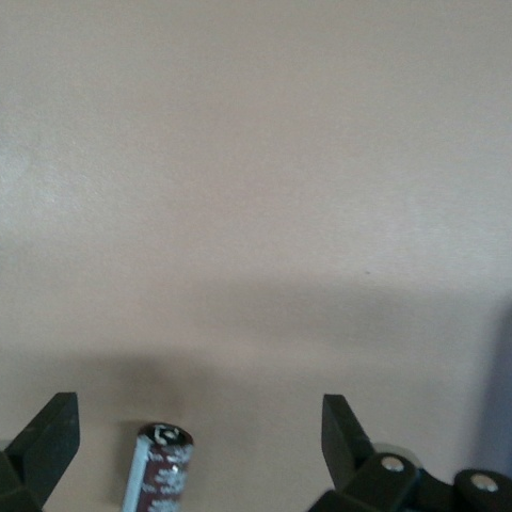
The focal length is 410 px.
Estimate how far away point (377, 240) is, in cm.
23.9
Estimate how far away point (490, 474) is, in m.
0.097
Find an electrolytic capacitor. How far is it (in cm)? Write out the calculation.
Pixel: (162, 453)
Endpoints: (132, 465), (186, 476)
Size in pixels = √((186 − 132)² + (476 − 465)²) = 55 px
Physical size ≈ 2.8 cm
Distance = focal length × physical size ÷ size in pixels = 410 × 2.8 ÷ 55 = 20.9 cm
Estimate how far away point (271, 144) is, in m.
0.232
